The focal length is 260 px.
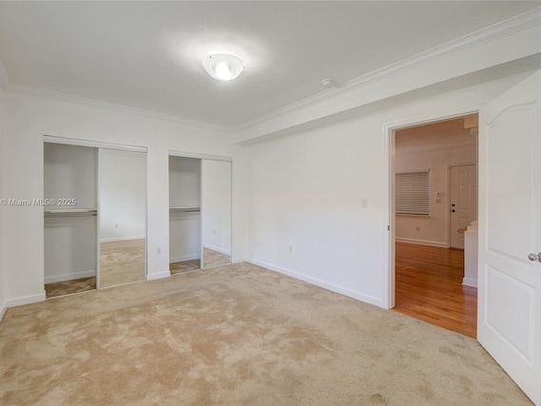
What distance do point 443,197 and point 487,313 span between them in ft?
17.9

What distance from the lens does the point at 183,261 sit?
5084 mm

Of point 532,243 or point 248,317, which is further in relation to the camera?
point 248,317

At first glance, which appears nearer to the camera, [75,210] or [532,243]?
[532,243]

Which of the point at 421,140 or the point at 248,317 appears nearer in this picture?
the point at 248,317

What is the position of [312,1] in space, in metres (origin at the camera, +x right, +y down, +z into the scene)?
(0.28, -1.37, 1.80)

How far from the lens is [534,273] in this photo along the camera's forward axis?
1.79 metres

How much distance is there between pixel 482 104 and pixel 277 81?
1.98 metres

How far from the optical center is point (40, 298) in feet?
10.3

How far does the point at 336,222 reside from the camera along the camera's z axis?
370 cm

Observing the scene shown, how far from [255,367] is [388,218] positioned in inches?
85.6

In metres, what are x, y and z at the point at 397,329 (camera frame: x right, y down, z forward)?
(1.24, 1.24, 2.64)

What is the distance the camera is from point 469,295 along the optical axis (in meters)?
3.63

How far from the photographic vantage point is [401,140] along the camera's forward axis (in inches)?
245

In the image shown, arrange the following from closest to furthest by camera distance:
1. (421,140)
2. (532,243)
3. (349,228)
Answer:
1. (532,243)
2. (349,228)
3. (421,140)

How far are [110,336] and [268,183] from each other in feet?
10.7

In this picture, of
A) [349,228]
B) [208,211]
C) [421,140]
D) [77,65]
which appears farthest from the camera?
[421,140]

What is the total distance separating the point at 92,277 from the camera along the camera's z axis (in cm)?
409

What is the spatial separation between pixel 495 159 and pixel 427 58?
3.53ft

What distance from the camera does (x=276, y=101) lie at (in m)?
3.61

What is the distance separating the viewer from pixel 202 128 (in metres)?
4.64

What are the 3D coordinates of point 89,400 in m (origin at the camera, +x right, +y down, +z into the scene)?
(-1.15, 1.26, 1.61)

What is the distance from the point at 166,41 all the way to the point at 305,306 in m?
3.06
